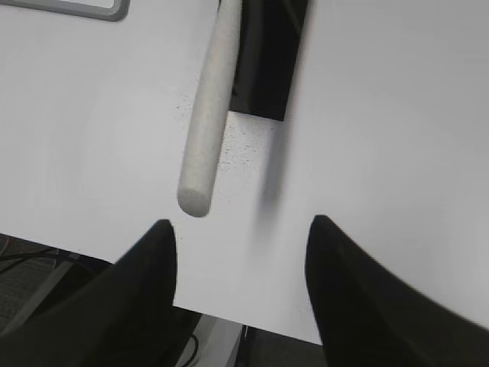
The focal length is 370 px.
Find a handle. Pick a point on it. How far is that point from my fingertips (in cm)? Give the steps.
Where the fingertips would meet: at (242, 248), depth ≈ 12.1 cm
Handle: at (212, 97), depth ≈ 19.6 cm
Forward = object depth − fingertip depth = 19.6 − 12.1 = 7.5 cm
Right of the fingertips ≈ -1.6 cm
Down from the fingertips ≈ -6.3 cm
Total distance = √(forward² + right² + down²) = √(7.5² + (-1.6)² + (-6.3)²) = 9.9 cm
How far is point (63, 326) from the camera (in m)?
0.065
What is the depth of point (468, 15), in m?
0.323
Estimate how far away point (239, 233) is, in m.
0.339
